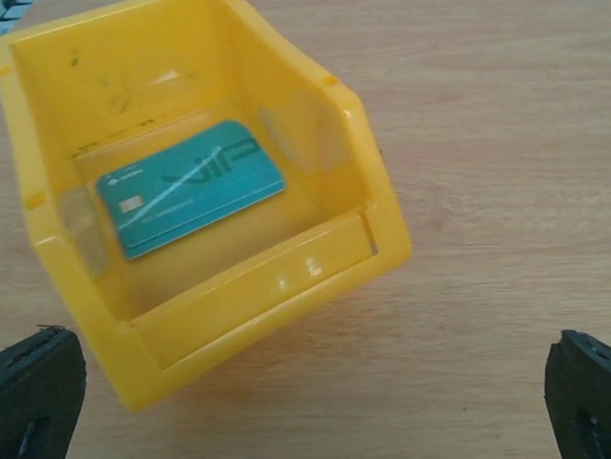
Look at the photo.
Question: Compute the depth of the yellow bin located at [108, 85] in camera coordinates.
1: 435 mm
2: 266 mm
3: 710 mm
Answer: 2: 266 mm

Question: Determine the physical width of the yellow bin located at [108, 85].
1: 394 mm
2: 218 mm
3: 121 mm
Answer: 3: 121 mm

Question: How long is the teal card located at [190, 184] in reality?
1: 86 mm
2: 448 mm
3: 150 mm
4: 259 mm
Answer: 1: 86 mm

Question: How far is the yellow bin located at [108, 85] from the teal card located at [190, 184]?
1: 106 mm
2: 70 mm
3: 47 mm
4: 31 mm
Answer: 2: 70 mm

